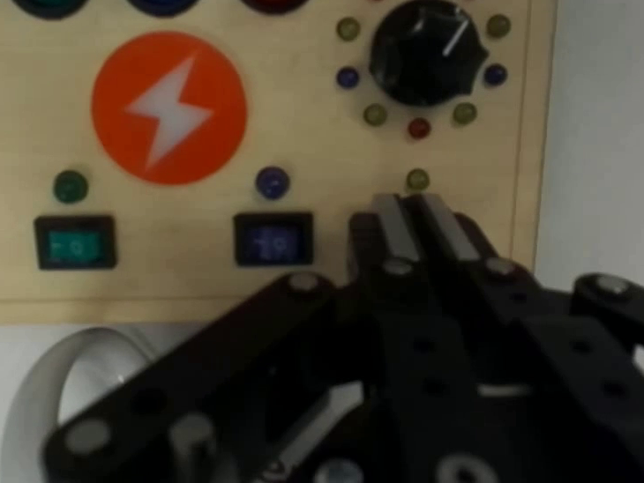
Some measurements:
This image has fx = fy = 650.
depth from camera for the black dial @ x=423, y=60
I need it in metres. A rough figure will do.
0.15 m.
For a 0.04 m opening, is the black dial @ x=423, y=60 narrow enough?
Yes.
